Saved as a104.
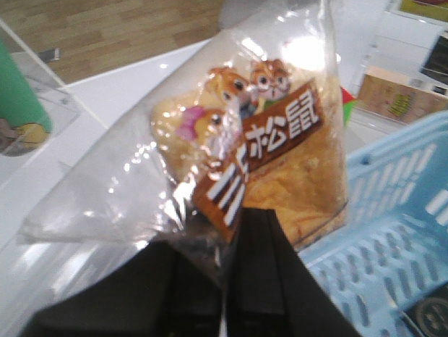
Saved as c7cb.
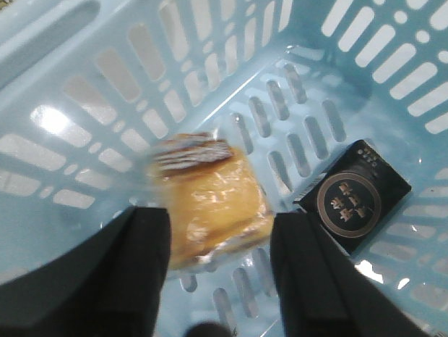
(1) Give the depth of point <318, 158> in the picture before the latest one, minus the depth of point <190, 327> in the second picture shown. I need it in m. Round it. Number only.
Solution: -0.15
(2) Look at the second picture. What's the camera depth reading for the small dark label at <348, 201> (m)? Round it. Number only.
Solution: 0.27
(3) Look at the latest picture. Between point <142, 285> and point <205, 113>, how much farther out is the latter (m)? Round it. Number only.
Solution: 0.22
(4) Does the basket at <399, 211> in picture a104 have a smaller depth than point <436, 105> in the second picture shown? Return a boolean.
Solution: false
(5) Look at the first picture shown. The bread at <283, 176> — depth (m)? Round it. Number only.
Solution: 0.13
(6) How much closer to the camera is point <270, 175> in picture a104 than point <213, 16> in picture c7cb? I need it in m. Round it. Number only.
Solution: 0.09
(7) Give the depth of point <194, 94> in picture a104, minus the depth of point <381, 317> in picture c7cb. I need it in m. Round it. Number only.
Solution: 0.03
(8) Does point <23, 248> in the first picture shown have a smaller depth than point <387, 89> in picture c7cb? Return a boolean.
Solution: false
